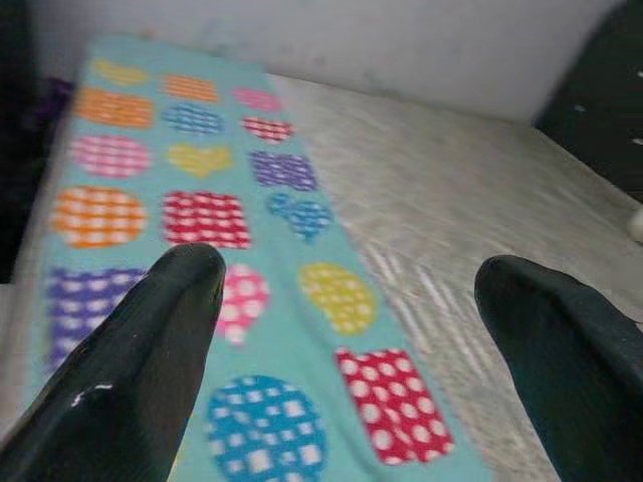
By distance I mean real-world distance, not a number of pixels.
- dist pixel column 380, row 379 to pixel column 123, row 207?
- 0.456m
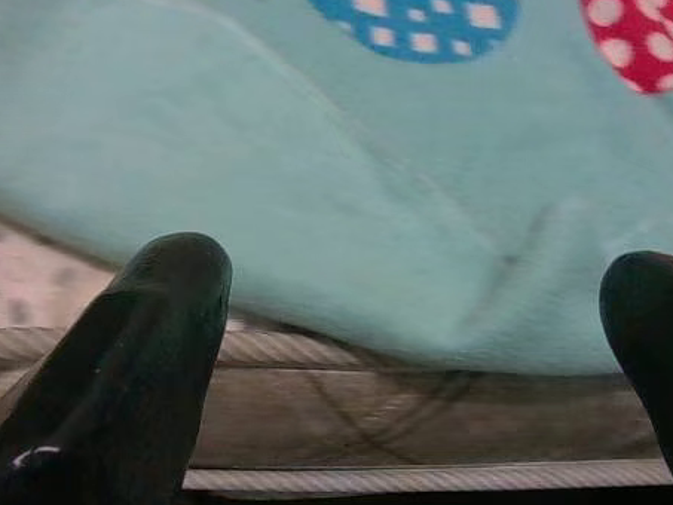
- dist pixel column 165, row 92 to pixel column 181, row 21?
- 0.044m
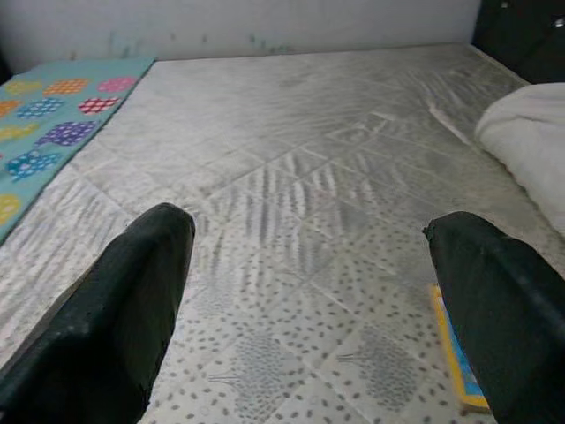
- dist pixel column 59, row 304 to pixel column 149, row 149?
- 0.900m
